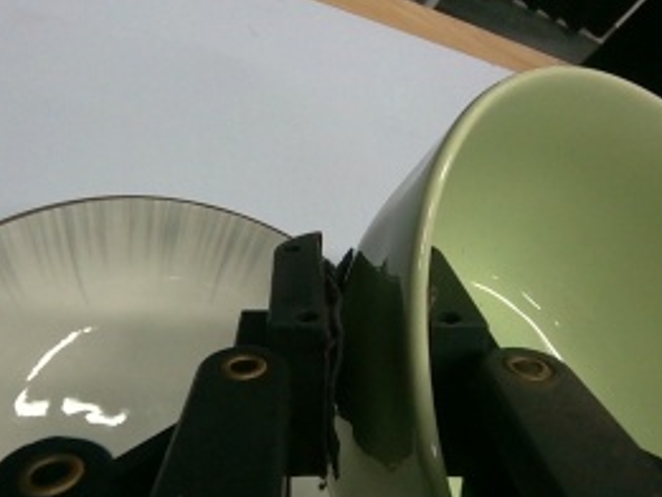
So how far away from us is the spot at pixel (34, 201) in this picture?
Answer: about 20.2cm
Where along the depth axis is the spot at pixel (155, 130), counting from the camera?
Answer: about 25.1cm
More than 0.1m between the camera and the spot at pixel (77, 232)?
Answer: yep
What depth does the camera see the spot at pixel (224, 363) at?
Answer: about 7.2cm
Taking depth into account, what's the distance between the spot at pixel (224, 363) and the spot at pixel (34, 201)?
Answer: about 16.6cm
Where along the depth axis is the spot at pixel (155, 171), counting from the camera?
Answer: about 23.8cm
